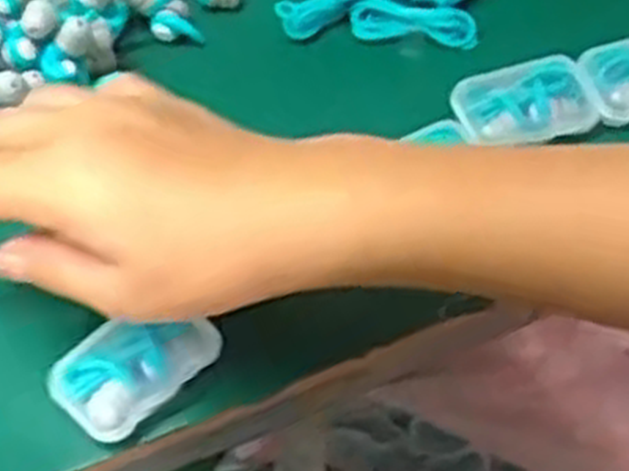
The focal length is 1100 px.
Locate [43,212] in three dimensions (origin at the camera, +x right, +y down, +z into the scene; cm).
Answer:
(-8.3, -0.7, 34.0)

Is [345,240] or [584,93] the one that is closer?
[345,240]

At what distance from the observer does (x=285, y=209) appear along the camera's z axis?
33.1 cm

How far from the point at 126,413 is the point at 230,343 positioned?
4.7 centimetres

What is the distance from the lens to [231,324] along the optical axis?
40.4cm

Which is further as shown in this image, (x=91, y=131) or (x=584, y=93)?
(x=584, y=93)

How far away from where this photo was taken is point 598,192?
32.0cm

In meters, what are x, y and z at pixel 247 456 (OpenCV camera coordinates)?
(-0.071, 0.235, 1.176)

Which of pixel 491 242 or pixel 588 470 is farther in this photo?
pixel 588 470

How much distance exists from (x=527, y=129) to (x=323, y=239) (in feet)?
0.493

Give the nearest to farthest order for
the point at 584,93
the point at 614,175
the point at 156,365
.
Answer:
the point at 614,175 → the point at 156,365 → the point at 584,93

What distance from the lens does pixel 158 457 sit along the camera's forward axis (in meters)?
0.396

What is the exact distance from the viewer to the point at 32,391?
404mm

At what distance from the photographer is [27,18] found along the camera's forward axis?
45.3 centimetres

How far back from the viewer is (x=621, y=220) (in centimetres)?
31.9

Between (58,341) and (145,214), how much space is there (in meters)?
0.105

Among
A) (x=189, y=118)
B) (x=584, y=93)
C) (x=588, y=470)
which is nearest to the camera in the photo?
(x=189, y=118)

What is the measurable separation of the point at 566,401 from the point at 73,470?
29.35 inches

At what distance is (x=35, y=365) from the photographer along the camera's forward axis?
0.409 metres

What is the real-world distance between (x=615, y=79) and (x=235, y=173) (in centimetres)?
20.6

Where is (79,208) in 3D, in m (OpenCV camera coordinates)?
(-0.070, -0.008, 0.333)

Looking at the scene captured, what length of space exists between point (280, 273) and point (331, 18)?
7.44 inches

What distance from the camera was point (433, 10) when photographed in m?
0.491
